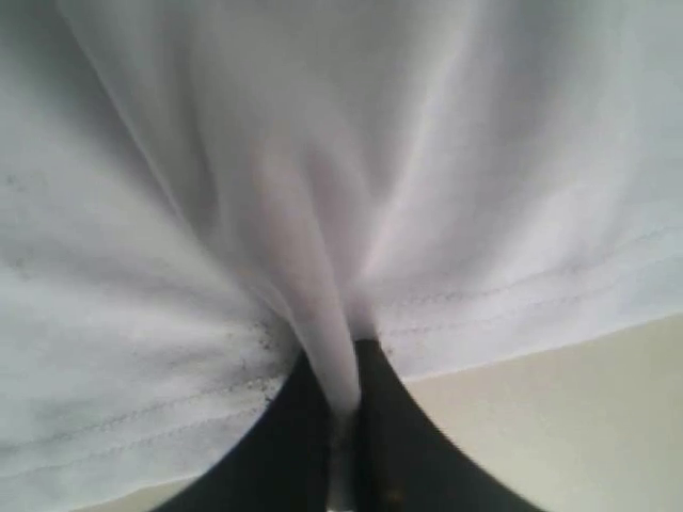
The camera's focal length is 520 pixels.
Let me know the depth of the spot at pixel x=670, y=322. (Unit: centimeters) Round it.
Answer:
The spot at pixel x=670, y=322 lies at roughly 12 cm from the camera.
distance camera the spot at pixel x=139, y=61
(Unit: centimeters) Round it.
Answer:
The spot at pixel x=139, y=61 is at a depth of 9 cm.
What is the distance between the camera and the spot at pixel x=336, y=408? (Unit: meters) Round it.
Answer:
From the lens, the spot at pixel x=336, y=408 is about 0.10 m away.
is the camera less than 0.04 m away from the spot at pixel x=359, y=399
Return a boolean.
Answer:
False
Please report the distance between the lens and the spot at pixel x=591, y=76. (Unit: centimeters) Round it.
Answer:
The spot at pixel x=591, y=76 is at a depth of 10 cm.
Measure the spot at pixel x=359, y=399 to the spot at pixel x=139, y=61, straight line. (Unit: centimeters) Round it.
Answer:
distance from the spot at pixel x=359, y=399 to the spot at pixel x=139, y=61 is roughly 7 cm
